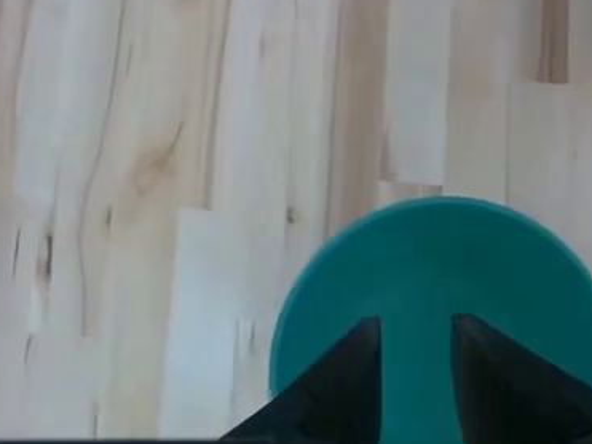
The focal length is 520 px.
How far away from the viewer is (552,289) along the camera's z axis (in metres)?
0.233

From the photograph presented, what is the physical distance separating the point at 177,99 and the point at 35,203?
114 millimetres

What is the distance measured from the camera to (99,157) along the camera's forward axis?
364 millimetres

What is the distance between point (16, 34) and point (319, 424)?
40.1cm

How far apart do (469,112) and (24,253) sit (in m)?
0.310

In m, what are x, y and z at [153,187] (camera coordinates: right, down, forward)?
(-0.092, -0.022, 0.359)

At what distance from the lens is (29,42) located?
0.380 meters

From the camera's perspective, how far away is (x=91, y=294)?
35.0cm

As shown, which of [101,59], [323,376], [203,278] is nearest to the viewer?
[323,376]

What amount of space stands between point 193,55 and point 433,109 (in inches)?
6.64

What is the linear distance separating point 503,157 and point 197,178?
209mm

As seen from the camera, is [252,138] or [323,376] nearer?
[323,376]

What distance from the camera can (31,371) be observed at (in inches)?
13.58

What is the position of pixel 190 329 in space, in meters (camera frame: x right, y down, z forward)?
(-0.067, 0.070, 0.342)

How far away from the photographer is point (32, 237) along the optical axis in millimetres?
358

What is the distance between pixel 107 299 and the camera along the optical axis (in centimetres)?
34.9

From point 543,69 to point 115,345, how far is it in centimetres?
34.6

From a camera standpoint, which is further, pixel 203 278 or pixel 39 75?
pixel 39 75

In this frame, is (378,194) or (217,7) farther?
(217,7)

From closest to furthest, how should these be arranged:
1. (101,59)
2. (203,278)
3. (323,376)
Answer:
1. (323,376)
2. (203,278)
3. (101,59)

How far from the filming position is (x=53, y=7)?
0.383 m

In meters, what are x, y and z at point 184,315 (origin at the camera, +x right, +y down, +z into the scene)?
(-0.071, 0.061, 0.344)

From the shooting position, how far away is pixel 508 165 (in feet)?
1.127
